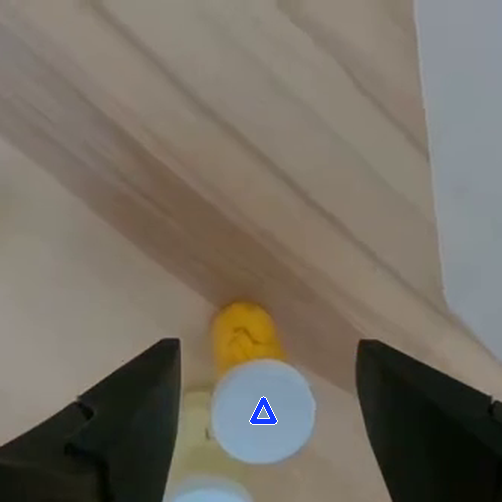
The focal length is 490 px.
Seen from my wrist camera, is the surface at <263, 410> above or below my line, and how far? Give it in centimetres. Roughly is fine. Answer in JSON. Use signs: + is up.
{"up_cm": -2}
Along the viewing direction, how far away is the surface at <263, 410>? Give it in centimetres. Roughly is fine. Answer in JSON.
{"value_cm": 12}
